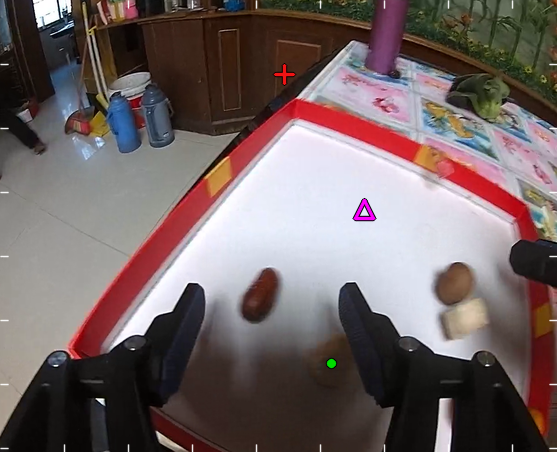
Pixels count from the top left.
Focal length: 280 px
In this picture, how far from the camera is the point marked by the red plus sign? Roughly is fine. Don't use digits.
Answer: one hundred twenty-seven centimetres
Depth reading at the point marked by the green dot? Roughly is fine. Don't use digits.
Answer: eleven centimetres
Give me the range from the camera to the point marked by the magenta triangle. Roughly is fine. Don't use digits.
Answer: nineteen centimetres
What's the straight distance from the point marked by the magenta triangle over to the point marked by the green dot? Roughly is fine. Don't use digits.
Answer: twelve centimetres
